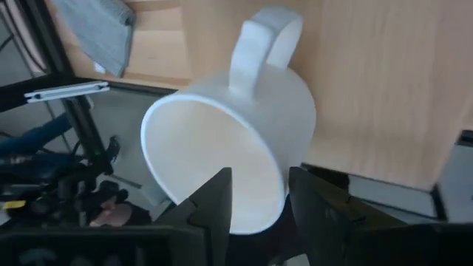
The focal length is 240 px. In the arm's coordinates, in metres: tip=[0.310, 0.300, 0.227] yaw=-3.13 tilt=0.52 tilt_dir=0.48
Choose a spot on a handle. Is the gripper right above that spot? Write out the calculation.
Handle: at (267, 43)
Where the gripper would land: (280, 143)
Gap right in the image ≈ -0.013 m
Gap up in the image ≈ 0.049 m
Image right, in the arm's axes = (cos(yaw), sin(yaw)) = (cos(-3.13), sin(-3.13)) = (-1.000, -0.012)
Image up, in the arm's axes = (-sin(yaw), cos(yaw)) = (0.012, -1.000)
Move = gap right × image right + gap up × image up = -0.013 × (-1.000, -0.012) + 0.049 × (0.012, -1.000) = (0.014, -0.049) m
New position = tip + move = (0.310, 0.300) + (0.014, -0.049) = (0.324, 0.251) m
Length of the move = √(0.014² + (-0.049)²) = 0.051 m
Lined up (within 0.02 m)? 0.051 ≥ 0.02, so no
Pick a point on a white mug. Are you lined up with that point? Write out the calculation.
White mug: at (199, 137)
Where the gripper would land: (280, 143)
Gap right in the image ≈ -0.061 m
Gap up in the image ≈ -0.021 m (measured in the arm's xy plane; from this camera angle, the point appears above the landing spot)
Image right, in the arm's axes = (cos(yaw), sin(yaw)) = (cos(-3.13), sin(-3.13)) = (-1.000, -0.012)
Image up, in the arm's axes = (-sin(yaw), cos(yaw)) = (0.012, -1.000)
Move = gap right × image right + gap up × image up = -0.061 × (-1.000, -0.012) + (-0.021) × (0.012, -1.000) = (0.061, 0.022) m
New position = tip + move = (0.310, 0.300) + (0.061, 0.022) = (0.371, 0.322) m
Length of the move = √(0.061² + 0.022²) = 0.065 m
Lined up (within 0.02 m)? 0.065 ≥ 0.02, so no
